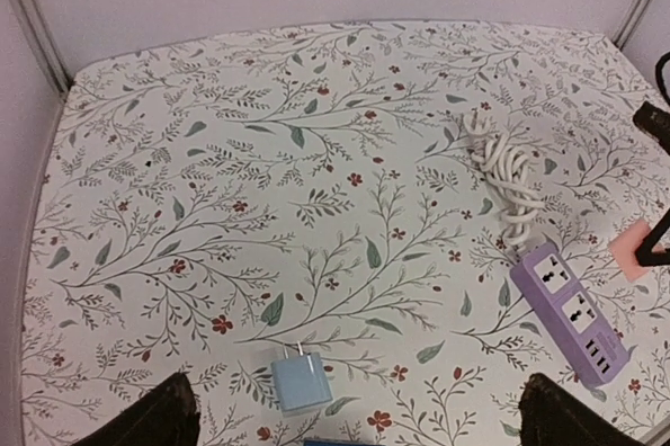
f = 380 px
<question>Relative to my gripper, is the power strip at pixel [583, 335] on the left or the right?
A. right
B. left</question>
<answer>A. right</answer>
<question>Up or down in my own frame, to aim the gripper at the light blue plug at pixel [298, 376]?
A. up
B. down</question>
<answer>B. down</answer>
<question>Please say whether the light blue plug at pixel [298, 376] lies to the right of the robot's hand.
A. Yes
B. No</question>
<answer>B. No</answer>
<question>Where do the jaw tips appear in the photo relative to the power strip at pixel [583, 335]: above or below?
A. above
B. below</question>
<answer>B. below</answer>
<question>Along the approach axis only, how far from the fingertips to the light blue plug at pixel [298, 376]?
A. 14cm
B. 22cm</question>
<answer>A. 14cm</answer>
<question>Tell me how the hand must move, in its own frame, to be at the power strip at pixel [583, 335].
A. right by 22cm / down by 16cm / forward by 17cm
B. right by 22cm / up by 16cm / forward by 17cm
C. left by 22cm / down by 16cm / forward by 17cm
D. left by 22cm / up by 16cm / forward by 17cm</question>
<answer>A. right by 22cm / down by 16cm / forward by 17cm</answer>
